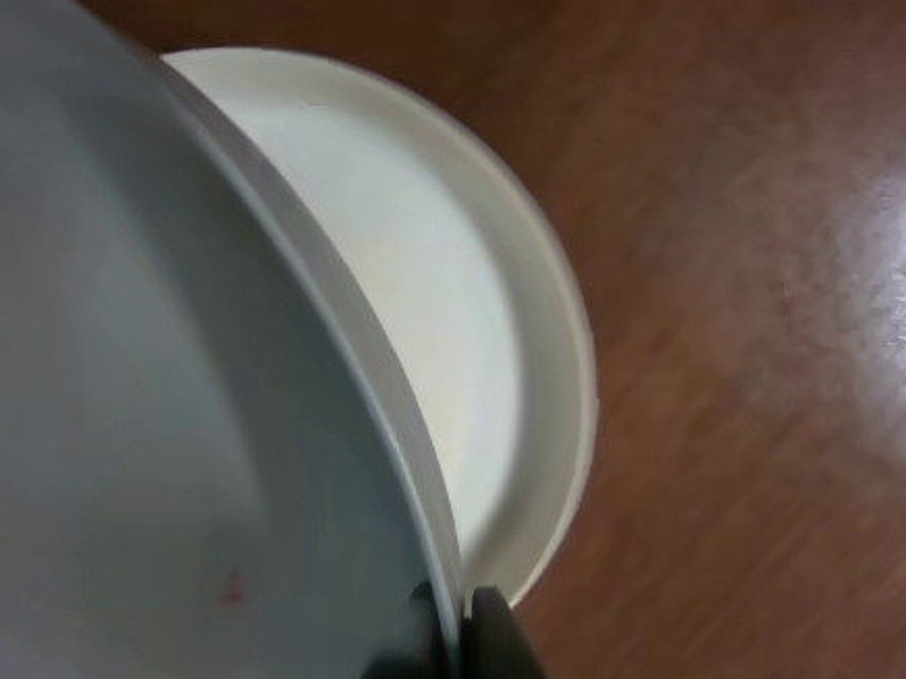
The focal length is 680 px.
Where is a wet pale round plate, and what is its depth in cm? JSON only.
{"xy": [422, 206], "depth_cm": 19.5}
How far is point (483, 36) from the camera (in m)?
0.188
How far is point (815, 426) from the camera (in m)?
0.205
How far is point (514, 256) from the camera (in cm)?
19.5
